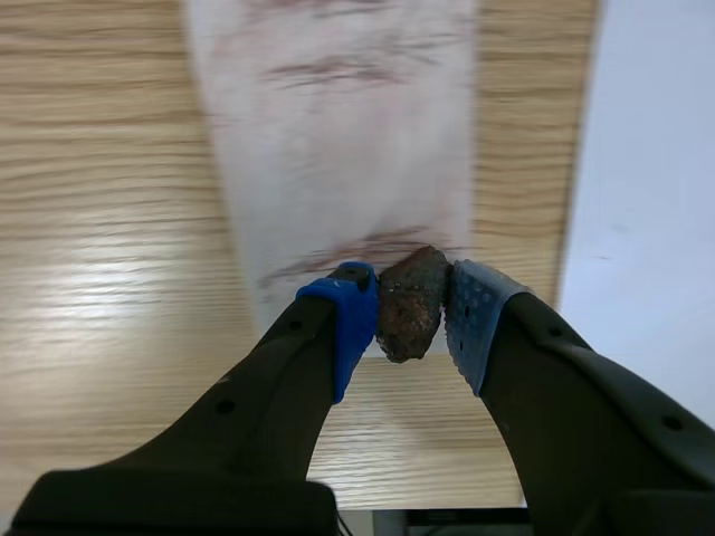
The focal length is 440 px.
Which one is more in the foreground, the surface at <537, 237> or the surface at <448, 323>?
surface at <537, 237>
Camera distance of the surface at <572, 384>? In cm, please. No need to be exact.
9
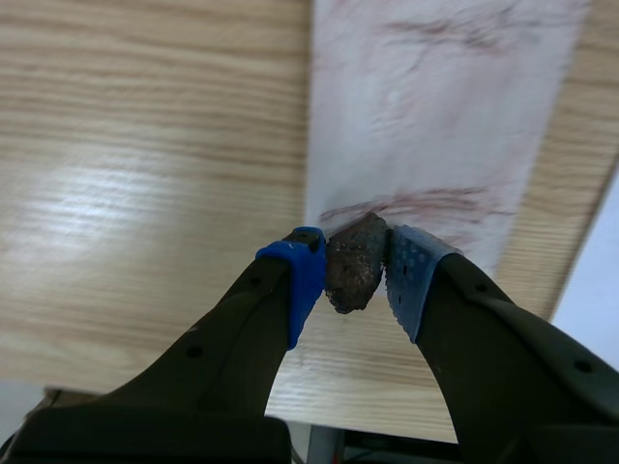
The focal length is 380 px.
Which one is more in the foreground, the surface at <320, 369> or the surface at <414, 191>?
surface at <414, 191>
Camera distance of the surface at <29, 315>? In cm, please. No need to be exact.
16
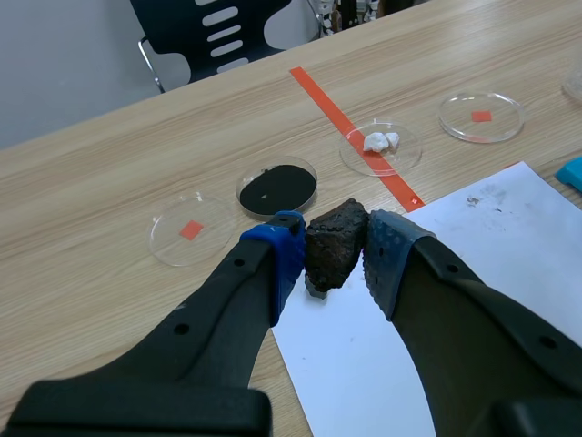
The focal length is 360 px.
Which one is more in the foreground, the surface at <493, 17> or the surface at <484, 256>?
surface at <484, 256>
Camera distance of the surface at <87, 304>? In cm, please. No need to be exact.
33
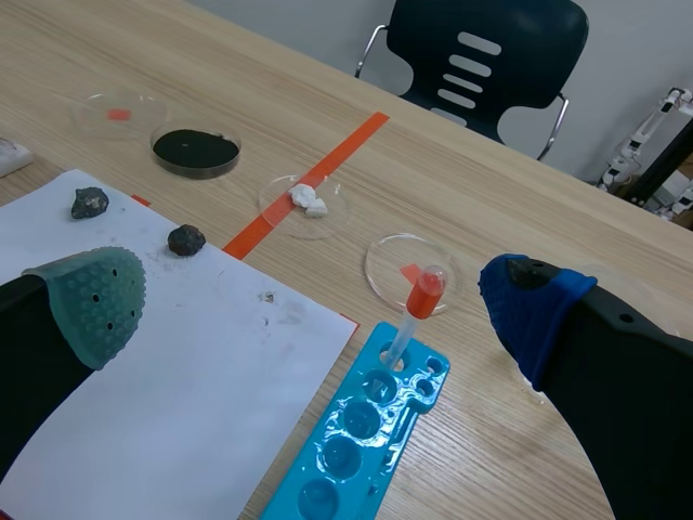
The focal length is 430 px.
Which one is more in the foreground, the surface at <50, 310> or the surface at <145, 109>?
surface at <50, 310>
Camera distance of the surface at <110, 445>? In cm, please. No need to be exact.
25
